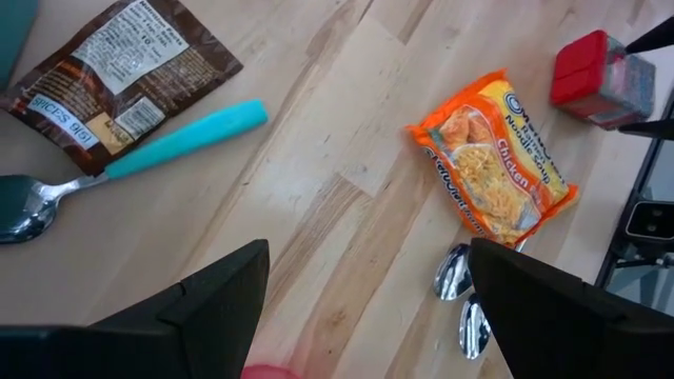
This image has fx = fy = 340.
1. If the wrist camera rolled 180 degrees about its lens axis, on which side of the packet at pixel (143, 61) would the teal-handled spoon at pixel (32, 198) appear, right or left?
right
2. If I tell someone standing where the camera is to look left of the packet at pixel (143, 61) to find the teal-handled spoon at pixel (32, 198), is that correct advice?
yes
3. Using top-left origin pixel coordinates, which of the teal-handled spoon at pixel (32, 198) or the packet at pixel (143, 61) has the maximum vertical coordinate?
the teal-handled spoon
